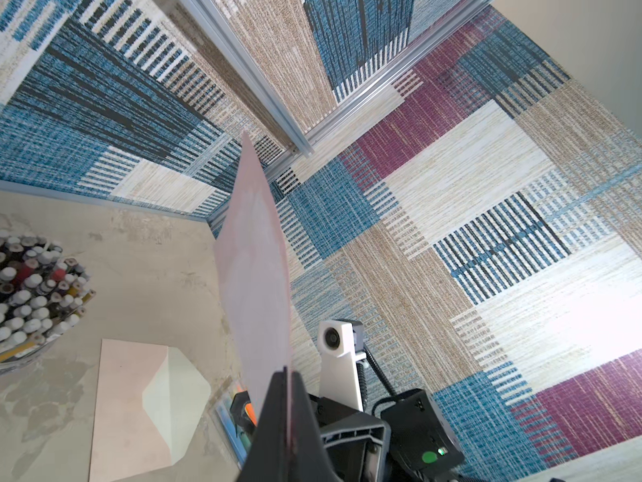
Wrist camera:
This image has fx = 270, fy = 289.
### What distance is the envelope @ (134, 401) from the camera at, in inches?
14.2 in

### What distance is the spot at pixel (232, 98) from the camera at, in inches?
20.5 in

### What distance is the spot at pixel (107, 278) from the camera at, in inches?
16.3 in

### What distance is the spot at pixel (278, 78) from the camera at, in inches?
21.5 in

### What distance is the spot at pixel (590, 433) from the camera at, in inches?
25.5 in

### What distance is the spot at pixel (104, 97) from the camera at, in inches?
14.4 in

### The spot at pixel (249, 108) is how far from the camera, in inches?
22.5 in

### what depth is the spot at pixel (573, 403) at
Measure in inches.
25.7 in

